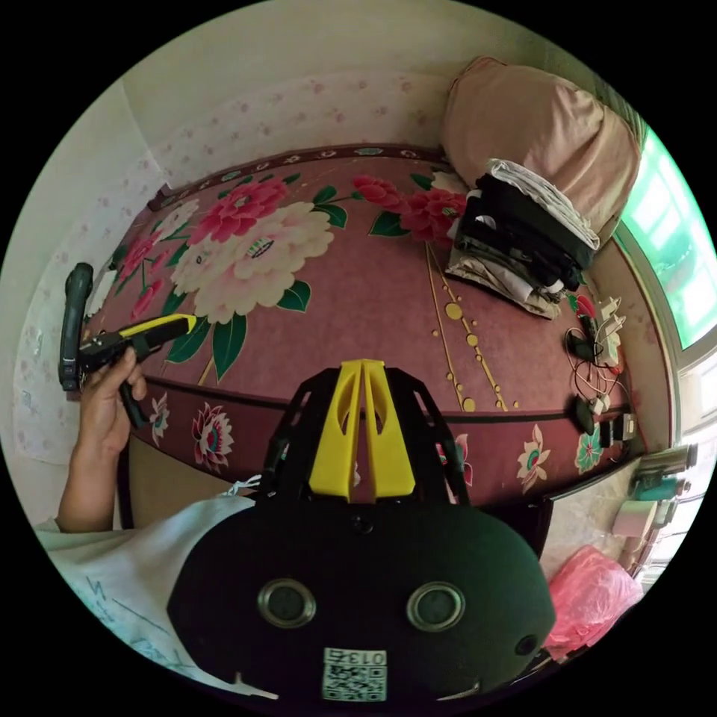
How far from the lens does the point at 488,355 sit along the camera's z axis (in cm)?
58.7

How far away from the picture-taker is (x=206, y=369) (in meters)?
0.600

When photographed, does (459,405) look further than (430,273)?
No

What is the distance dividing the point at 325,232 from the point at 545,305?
912mm

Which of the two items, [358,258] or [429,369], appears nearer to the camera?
[429,369]

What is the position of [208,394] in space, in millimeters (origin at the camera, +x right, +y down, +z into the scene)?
(-495, 95, 571)

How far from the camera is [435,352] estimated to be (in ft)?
1.959

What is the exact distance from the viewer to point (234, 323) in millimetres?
654

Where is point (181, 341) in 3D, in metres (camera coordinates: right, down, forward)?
(-0.694, -0.092, 0.631)

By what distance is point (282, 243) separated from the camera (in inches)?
30.50

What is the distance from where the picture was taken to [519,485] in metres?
0.473

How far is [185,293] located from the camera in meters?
0.726

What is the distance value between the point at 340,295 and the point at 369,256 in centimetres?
21.0

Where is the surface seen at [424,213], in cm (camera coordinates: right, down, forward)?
(30.2, -72.4, 81.5)

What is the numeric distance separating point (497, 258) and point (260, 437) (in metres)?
0.906

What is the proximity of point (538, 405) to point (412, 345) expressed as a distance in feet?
1.559

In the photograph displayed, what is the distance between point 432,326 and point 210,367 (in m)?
0.742

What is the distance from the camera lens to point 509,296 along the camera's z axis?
0.602 meters

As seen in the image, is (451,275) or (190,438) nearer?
(190,438)

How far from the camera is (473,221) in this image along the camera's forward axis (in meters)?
0.483

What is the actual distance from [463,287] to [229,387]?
857mm
